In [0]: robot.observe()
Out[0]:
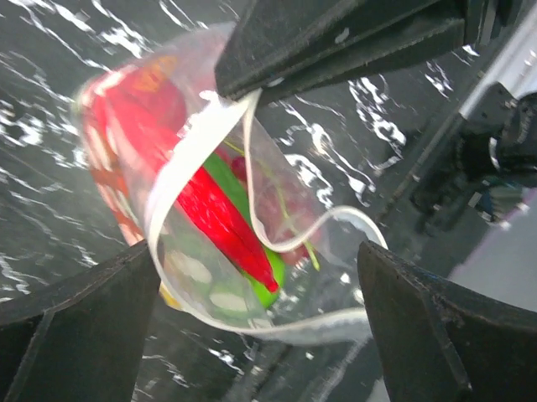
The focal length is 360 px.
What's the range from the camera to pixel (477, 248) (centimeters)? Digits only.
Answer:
46.9
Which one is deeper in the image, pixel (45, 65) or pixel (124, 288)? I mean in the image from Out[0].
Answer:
pixel (45, 65)
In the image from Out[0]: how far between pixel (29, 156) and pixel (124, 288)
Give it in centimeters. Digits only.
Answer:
30.1
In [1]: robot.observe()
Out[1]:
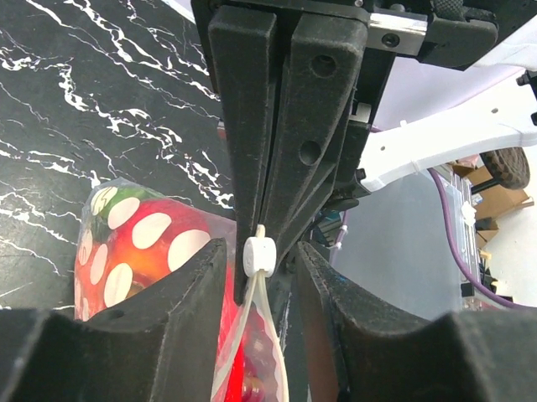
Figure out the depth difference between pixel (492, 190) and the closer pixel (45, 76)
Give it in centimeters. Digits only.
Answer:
175.9
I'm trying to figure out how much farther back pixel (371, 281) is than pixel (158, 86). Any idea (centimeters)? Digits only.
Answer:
11.8
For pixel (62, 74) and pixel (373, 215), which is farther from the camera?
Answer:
pixel (373, 215)
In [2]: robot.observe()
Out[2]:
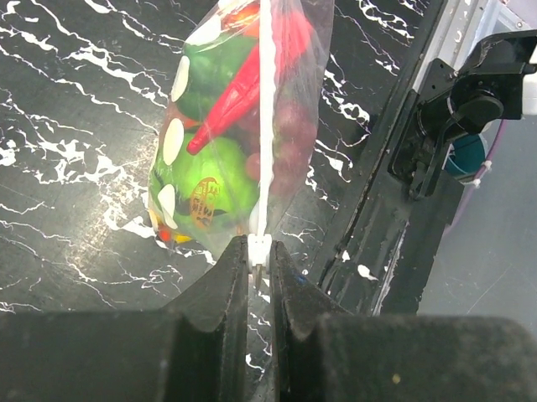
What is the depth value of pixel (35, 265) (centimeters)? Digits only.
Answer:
31.9
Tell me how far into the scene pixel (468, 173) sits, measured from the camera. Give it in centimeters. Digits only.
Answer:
50.0
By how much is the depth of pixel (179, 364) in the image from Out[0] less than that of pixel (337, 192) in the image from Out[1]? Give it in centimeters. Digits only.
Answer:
9.5
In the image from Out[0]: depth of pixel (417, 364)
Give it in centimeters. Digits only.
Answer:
9.3
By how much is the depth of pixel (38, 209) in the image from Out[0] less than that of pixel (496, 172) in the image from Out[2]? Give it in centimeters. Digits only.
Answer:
18.7
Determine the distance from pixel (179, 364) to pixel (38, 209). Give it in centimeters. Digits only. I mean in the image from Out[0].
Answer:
20.9
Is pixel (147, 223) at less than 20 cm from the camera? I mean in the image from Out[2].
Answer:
no
